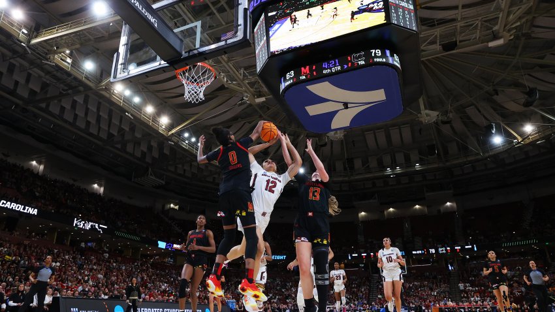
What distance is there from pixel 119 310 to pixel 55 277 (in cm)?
1281

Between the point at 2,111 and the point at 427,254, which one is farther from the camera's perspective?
the point at 427,254

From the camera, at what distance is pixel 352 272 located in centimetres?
4059

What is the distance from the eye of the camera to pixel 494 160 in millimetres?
33469

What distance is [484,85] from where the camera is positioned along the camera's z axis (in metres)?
23.5

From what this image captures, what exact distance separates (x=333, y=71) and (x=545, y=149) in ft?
101

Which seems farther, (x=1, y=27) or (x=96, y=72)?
(x=96, y=72)

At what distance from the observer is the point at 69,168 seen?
3178cm

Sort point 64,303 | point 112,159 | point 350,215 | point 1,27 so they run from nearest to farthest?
1. point 64,303
2. point 1,27
3. point 112,159
4. point 350,215

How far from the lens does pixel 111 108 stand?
82.8 feet

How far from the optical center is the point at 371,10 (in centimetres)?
755

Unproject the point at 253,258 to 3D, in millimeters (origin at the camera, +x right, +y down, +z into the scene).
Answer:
(-284, 1224, 4578)

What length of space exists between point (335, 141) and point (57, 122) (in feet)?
69.0

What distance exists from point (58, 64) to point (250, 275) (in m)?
17.7

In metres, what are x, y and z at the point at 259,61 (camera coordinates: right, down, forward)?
(-0.41, -2.15, 8.77)

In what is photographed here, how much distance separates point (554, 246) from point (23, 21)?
39.8m

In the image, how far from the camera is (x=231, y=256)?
6660 millimetres

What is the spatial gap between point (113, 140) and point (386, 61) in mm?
24105

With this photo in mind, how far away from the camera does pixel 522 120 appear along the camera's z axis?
28.1m

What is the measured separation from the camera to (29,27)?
17250mm

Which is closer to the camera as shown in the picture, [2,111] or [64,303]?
[64,303]

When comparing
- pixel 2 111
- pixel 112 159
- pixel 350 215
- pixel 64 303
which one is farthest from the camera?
pixel 350 215

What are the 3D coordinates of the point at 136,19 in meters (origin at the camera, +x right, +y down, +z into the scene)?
(-2.39, -2.30, 6.49)
